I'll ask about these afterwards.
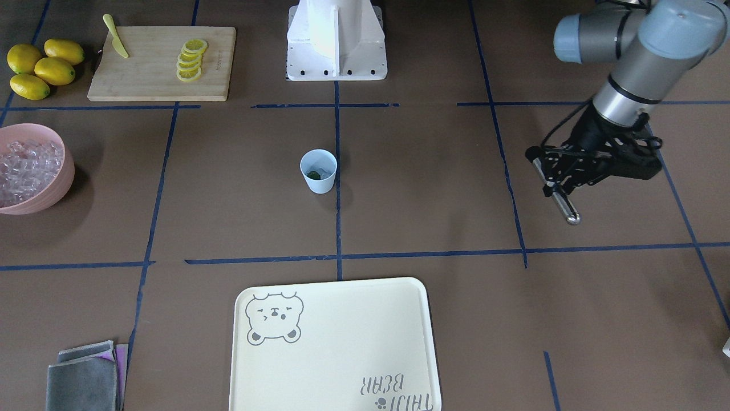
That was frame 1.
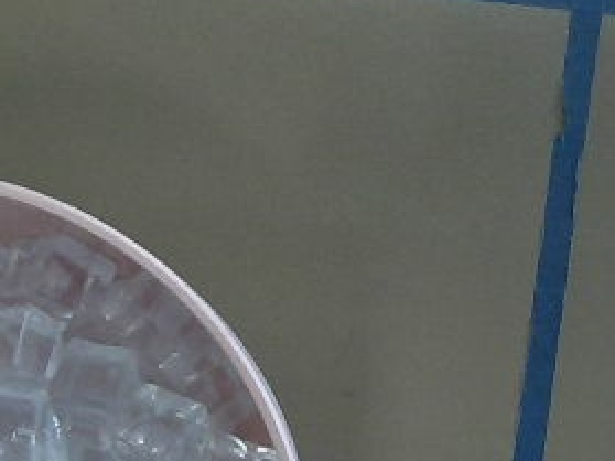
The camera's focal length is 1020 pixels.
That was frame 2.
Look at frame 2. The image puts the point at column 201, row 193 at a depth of 35 cm.
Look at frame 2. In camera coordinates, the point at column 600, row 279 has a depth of 33 cm.
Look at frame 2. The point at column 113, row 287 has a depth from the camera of 30 cm.
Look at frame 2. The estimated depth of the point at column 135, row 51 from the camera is 36 cm.
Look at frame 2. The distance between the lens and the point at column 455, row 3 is 34 cm.
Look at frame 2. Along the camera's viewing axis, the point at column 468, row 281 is 33 cm out.
